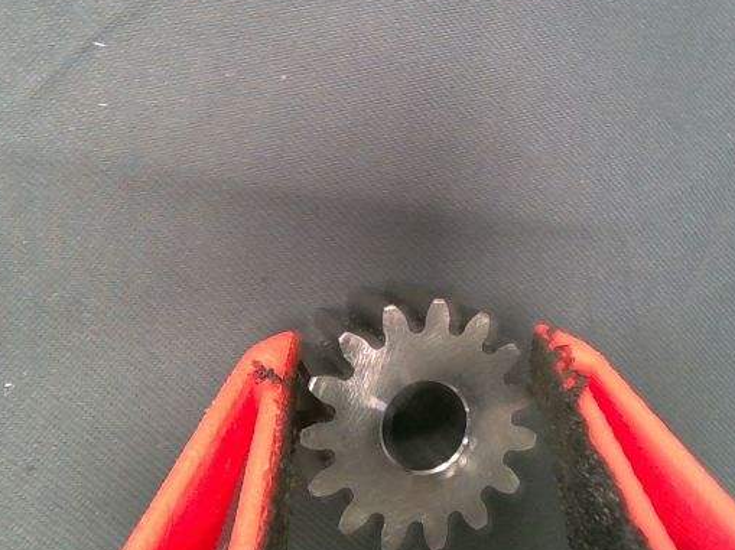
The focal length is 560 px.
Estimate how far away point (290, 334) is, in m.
0.088
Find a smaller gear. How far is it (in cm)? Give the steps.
Position in the image: (418, 441)
Edges: (306, 446), (521, 408)
Apparent size = √((521 - 306)² + (446 - 408)²) = 218 px
Physical size ≈ 3.5 cm
Distance = focal length · physical size / apparent size = 560 · 3.5 / 218 = 9.0 cm
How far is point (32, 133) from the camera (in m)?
0.109
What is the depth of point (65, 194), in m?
0.110
